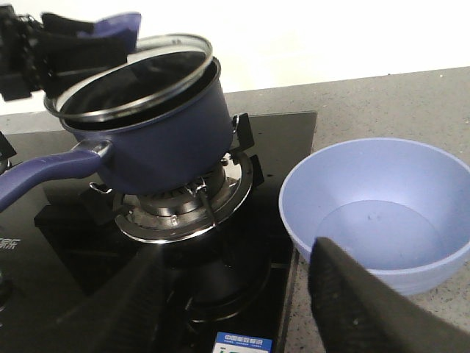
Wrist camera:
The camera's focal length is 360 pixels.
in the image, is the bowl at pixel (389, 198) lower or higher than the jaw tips The bowl at pixel (389, 198) is higher in the image.
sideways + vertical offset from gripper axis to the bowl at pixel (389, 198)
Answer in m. To center the bowl at pixel (389, 198) on the tool axis, the gripper moves 0.147 m right and 0.077 m down.
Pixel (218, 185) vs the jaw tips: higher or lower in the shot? Pixel (218, 185) is higher in the shot.
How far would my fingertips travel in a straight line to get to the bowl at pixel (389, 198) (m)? Measured at the fingertips, my distance to the bowl at pixel (389, 198) is 0.269 m.
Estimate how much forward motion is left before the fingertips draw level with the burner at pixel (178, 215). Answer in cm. The forward offset of the burner at pixel (178, 215) from the gripper's fingertips along the tool axis is 26.0 cm.
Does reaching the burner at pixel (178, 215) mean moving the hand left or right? For alignment with the burner at pixel (178, 215), the direction of travel is left.
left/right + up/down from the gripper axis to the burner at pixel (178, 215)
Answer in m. Aligning the claw with the burner at pixel (178, 215) in the gripper's frame takes 0.063 m left and 0.119 m down.
